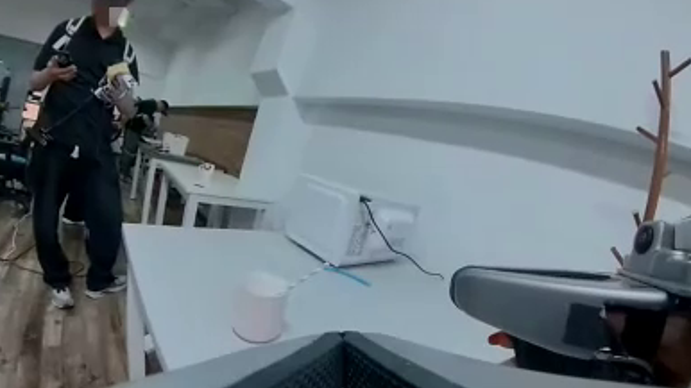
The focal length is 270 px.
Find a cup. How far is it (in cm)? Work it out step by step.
Location: (262, 306)
Opposite edges: (234, 302), (284, 311)
Size in the image = sqrt((284 - 234)^2 + (311 - 302)^2) = 51 px
Real size ≈ 7.8 cm
Depth = focal length * real size / size in the image = 270 * 7.8 / 51 = 41.3 cm
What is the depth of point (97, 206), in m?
1.098
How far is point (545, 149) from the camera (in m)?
0.964
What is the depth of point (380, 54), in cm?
141.0
